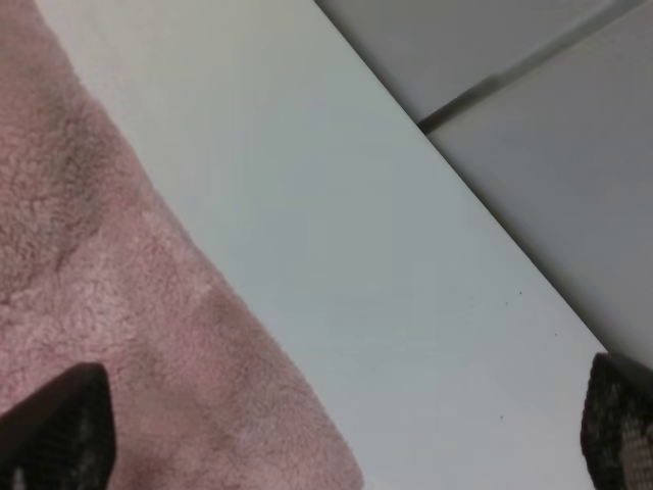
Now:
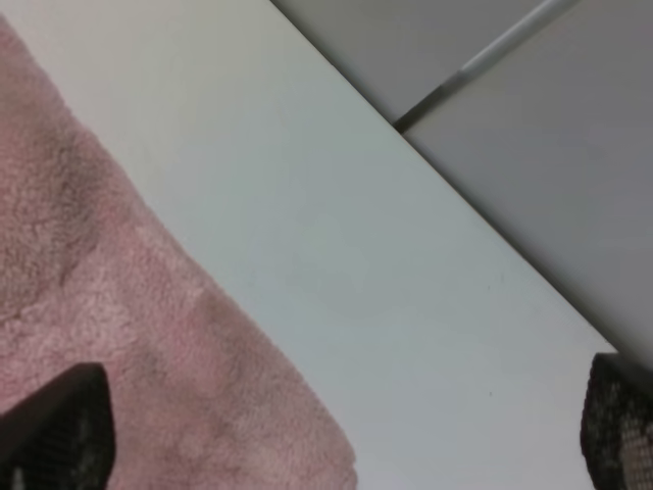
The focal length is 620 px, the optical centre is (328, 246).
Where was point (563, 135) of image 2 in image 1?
[605, 151]
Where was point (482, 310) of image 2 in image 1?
[495, 328]
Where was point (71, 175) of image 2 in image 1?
[77, 149]
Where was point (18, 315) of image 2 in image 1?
[7, 301]
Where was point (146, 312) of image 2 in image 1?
[147, 307]
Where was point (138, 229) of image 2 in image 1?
[145, 214]
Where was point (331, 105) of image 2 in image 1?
[355, 99]
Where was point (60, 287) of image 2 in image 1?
[56, 272]
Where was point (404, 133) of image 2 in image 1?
[428, 133]
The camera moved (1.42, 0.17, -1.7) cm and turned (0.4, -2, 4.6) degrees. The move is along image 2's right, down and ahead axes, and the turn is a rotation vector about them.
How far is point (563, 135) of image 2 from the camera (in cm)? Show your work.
Match in image 1: (605, 151)
Lens distortion: small
Without the rotation = (605, 151) rotated by (-0.4, 2, -4.6) degrees = (622, 131)
Shift in x = 622 − 563 = 59 px
Pixels from centre = 622 − 328 = 294 px
Depth = (focal length × move right − pixels from centre × move ahead) ÷ shift = (620 × 1.42 − 294 × (-1.7)) ÷ 59 = (880.4 − (-499.8)) ÷ 59 = 1380.2 ÷ 59 = 23.4 cm
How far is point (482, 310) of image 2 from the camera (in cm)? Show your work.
Match in image 1: (495, 328)
Lens distortion: small
Without the rotation = (495, 328) rotated by (-0.4, 2, -4.6) degrees = (525, 319)
Shift in x = 525 − 482 = 43 px
Pixels from centre = 525 − 328 = 197 px
Depth = (focal length × move right − pixels from centre × move ahead) ÷ shift = (620 × 1.42 − 197 × (-1.7)) ÷ 43 = (880.4 − (-334.9)) ÷ 43 = 1215.3 ÷ 43 = 28.3 cm
